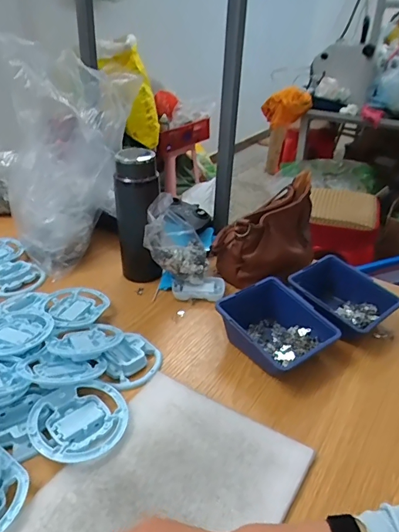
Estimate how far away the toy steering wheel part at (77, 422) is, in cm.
46.0
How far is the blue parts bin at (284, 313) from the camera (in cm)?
58.5
